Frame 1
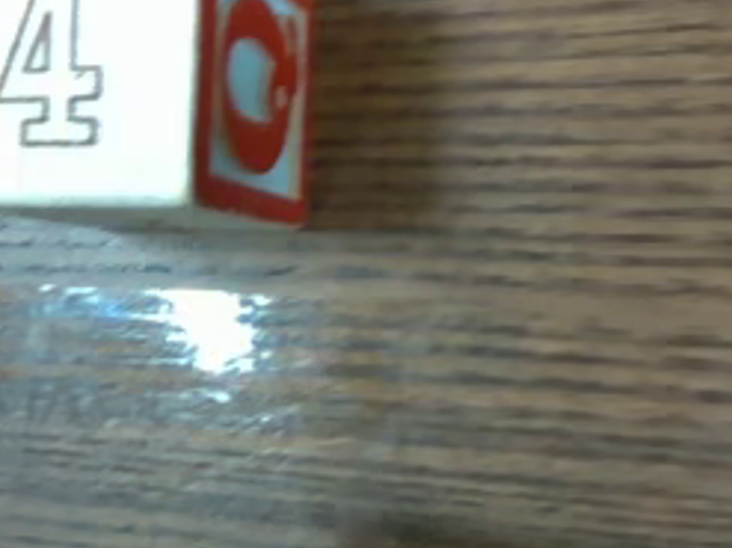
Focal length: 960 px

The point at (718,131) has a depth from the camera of 10 centimeters.
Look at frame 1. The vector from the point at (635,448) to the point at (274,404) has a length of 4 centimeters.
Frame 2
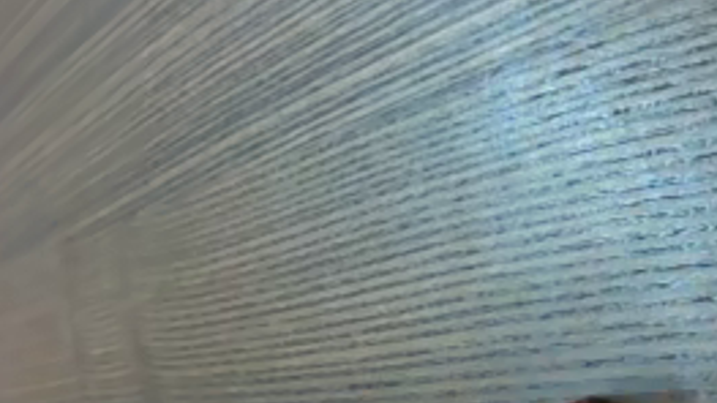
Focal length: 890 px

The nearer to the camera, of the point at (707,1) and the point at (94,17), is the point at (707,1).
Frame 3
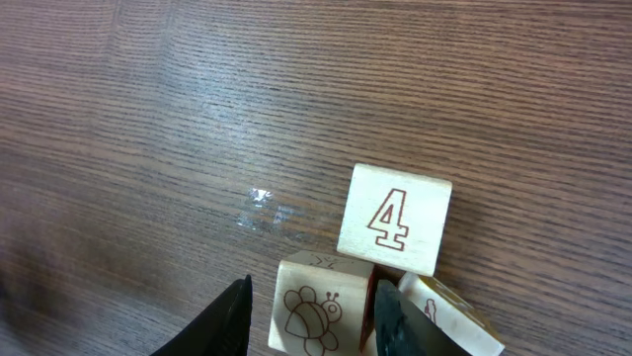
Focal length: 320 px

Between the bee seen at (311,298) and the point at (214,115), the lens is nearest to the bee seen at (311,298).
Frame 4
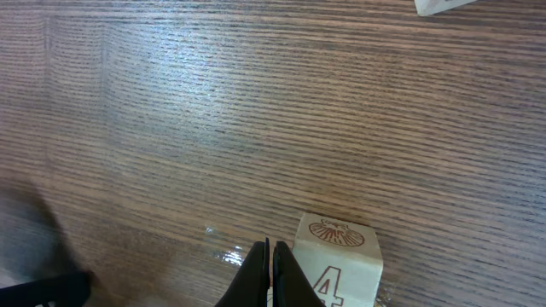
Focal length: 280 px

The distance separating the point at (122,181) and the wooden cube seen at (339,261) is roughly 12 centimeters.
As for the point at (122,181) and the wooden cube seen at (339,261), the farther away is the point at (122,181).
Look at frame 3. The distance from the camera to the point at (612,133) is 11 centimeters.
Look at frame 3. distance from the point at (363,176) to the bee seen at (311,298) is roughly 4 centimeters
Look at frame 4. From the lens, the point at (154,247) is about 15 centimeters away.
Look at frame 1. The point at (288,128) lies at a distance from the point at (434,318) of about 3 centimeters.
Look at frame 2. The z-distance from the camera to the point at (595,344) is 12 centimeters.
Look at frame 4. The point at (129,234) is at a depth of 15 centimeters.
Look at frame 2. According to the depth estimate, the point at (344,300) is 17 centimeters from the camera.
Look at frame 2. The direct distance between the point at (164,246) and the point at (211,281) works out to 2 centimeters.
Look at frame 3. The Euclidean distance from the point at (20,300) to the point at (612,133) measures 29 centimeters.
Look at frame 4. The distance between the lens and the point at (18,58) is 15 centimeters.
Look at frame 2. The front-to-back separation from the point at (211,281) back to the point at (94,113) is 4 centimeters.
